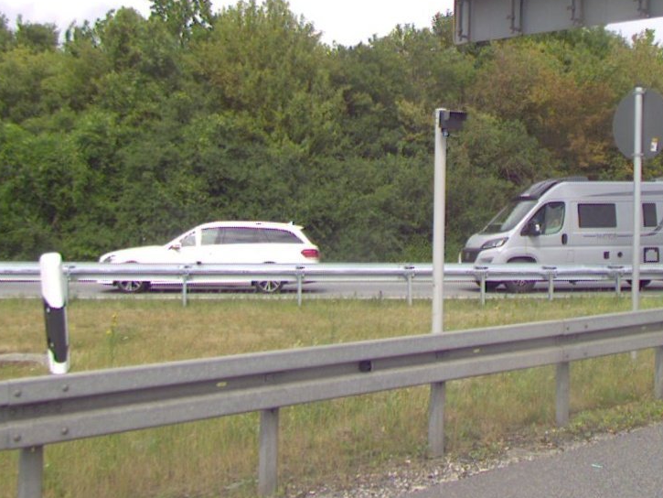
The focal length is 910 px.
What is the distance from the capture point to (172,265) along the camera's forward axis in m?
16.2

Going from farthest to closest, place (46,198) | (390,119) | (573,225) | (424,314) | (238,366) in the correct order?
(390,119) → (46,198) → (573,225) → (424,314) → (238,366)

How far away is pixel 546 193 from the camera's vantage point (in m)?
20.0

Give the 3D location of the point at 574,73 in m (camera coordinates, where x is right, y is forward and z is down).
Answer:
(8.58, 31.61, -5.96)

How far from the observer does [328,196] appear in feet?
90.7

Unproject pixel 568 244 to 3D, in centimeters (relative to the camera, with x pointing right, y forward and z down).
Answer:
(525, 1996, -8)

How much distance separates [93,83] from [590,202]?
57.8 ft

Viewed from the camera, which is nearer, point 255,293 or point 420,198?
point 255,293

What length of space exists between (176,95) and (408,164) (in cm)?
769

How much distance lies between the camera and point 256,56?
29020mm

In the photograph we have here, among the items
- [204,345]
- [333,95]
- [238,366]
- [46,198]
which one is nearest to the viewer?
[238,366]

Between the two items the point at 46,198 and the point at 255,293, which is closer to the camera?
the point at 255,293

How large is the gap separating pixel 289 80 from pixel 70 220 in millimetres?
8004

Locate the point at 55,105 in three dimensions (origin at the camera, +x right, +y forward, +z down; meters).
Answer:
(-9.76, 32.22, -4.87)

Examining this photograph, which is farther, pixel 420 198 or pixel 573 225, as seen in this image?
pixel 420 198

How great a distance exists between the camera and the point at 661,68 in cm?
3242

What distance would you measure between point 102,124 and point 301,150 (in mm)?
6045

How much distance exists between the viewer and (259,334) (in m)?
12.0

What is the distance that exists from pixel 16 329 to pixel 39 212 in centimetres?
1601

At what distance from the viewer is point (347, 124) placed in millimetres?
30660

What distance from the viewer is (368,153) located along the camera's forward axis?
30.8 metres

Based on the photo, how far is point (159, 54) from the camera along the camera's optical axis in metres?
29.9

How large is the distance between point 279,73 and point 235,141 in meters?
2.53
